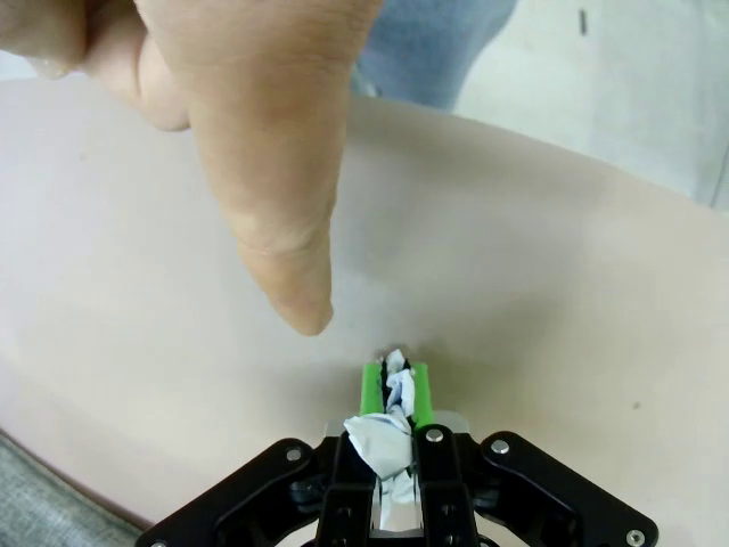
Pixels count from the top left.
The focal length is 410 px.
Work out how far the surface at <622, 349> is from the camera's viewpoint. 14.5 cm.
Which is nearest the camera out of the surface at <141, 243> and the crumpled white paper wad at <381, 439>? The crumpled white paper wad at <381, 439>.
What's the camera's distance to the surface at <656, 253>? 13.9 cm.
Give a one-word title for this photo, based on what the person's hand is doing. Pointing
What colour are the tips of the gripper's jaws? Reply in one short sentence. The jaw tips are bright green.
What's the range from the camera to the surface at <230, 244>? 15.9 cm.
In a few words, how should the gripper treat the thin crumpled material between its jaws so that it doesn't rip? Hold it gently, without yanking.
